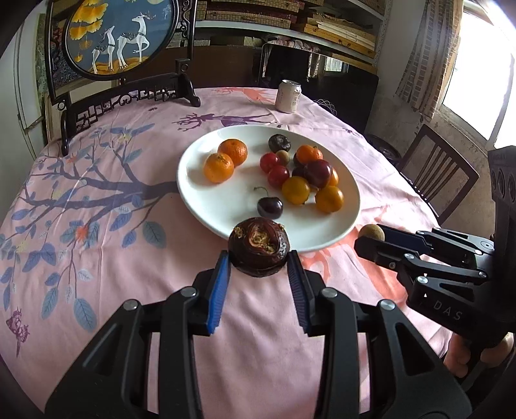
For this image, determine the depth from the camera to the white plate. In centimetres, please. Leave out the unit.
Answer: 23.8
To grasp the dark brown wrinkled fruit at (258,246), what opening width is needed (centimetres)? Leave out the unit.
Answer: 3.6
